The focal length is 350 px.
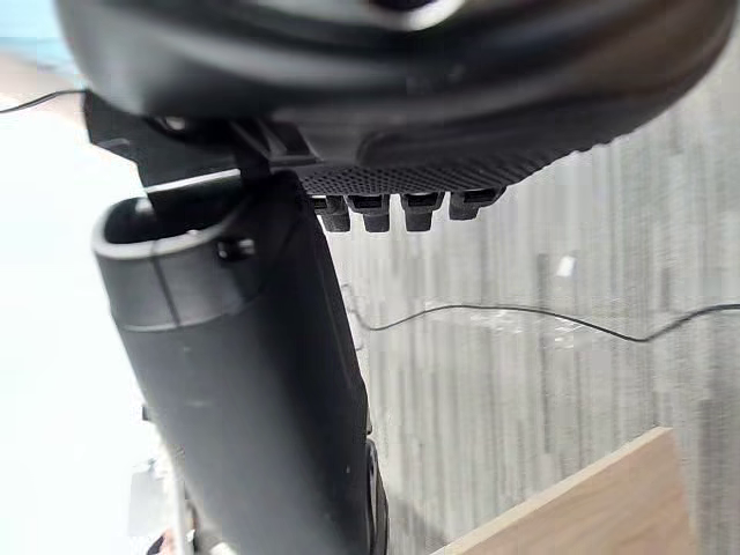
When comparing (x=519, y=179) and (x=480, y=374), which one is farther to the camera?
(x=480, y=374)

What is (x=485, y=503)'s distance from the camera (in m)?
0.923

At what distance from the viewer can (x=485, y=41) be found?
4.3 centimetres

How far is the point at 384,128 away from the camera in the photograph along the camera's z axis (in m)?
0.053

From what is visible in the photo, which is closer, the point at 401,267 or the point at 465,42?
the point at 465,42

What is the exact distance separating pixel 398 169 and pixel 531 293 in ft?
2.658

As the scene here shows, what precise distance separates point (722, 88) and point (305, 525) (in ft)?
2.510

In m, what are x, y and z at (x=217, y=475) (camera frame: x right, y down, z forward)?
(-0.027, 0.033, 0.059)

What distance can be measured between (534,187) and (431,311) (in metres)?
0.458

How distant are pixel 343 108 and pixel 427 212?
77 millimetres

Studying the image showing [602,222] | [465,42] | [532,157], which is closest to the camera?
[465,42]

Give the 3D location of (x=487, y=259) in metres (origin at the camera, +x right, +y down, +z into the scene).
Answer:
(0.281, -0.058, 0.892)

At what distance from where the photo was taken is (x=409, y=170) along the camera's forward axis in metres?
0.068

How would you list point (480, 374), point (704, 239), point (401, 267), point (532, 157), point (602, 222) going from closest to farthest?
point (532, 157) → point (704, 239) → point (602, 222) → point (480, 374) → point (401, 267)

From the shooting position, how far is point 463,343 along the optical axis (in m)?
0.971

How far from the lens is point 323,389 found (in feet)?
0.209

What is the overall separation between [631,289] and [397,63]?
2.420ft

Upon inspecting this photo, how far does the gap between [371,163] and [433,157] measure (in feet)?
0.036

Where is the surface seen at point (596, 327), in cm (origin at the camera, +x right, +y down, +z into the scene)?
(42.6, 8.9, 68.1)

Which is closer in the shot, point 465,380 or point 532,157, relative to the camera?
point 532,157

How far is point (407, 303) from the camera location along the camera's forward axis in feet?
3.847

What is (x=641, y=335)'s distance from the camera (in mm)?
615

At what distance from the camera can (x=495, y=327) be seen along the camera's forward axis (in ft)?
2.890
